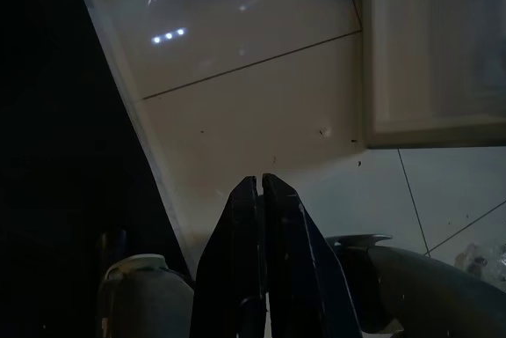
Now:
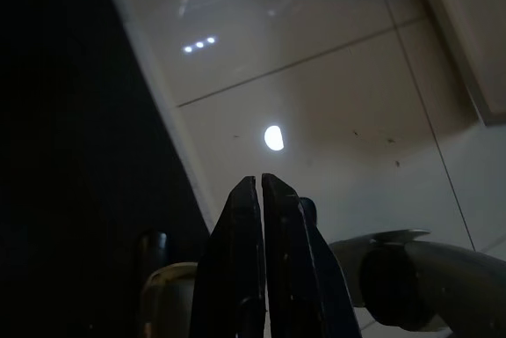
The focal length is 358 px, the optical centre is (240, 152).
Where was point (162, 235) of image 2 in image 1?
[123, 231]
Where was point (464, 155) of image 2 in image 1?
[422, 157]
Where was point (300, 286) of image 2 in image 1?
on the gripper
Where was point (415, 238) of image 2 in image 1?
[376, 244]
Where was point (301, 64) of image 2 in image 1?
[271, 62]
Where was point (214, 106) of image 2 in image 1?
[181, 100]
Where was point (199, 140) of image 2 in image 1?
[165, 134]
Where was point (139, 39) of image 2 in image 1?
[104, 26]
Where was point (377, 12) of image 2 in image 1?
[346, 14]
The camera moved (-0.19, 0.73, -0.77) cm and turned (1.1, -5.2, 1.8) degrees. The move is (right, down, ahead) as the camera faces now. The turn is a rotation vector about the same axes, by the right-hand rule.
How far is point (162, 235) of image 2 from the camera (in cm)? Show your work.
Same point in image 1: (123, 231)
Lens distortion: small
With the camera's turn undone = (123, 231) rotated by (-1.1, 5.2, -1.8) degrees = (160, 239)
Disparity in y = 239 - 235 = 4 px, too small to triangulate
Estimated depth: about 65.2 cm
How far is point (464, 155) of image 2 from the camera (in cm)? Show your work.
Same point in image 1: (422, 157)
Lens distortion: small
With the camera's turn undone = (422, 157) rotated by (-1.1, 5.2, -1.8) degrees = (465, 158)
Disparity in y = 158 - 155 = 3 px, too small to triangulate
Estimated depth: about 88.3 cm
